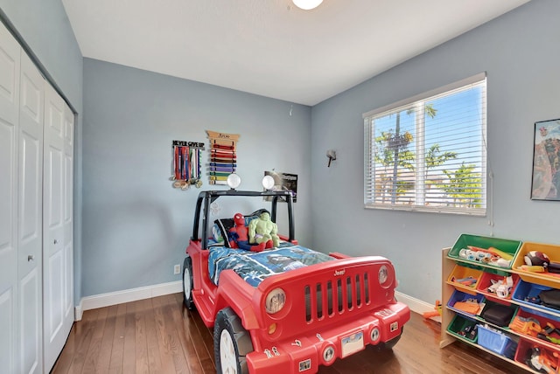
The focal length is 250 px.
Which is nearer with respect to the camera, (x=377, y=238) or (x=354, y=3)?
(x=354, y=3)

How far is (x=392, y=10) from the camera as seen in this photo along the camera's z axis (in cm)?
197

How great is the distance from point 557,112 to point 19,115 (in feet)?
11.2

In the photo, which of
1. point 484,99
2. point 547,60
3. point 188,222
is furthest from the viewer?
point 188,222

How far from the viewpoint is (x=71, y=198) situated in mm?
2322

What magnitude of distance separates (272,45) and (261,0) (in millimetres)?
587

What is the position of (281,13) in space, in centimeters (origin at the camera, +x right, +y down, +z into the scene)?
(1, -142, 203)

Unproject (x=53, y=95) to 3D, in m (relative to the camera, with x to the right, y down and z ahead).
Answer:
(-1.68, -0.68, 1.83)

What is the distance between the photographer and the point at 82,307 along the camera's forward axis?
2.67m

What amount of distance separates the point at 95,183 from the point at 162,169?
699mm

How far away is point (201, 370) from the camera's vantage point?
181 cm

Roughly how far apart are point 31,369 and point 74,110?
82.1 inches

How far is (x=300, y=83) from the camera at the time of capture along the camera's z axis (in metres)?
3.36

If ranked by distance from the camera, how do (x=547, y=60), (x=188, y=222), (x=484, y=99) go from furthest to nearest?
(x=188, y=222) → (x=484, y=99) → (x=547, y=60)

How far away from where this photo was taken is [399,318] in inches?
70.5

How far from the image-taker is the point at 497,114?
2084mm

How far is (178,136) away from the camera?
3.20 m

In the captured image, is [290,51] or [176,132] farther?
[176,132]

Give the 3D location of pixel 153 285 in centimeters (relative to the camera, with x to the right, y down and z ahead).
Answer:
(-156, 121, 305)

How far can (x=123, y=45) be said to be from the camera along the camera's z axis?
8.25ft

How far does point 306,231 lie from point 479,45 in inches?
122

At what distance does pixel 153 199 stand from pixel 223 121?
1.39m

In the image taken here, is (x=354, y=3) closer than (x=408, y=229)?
Yes
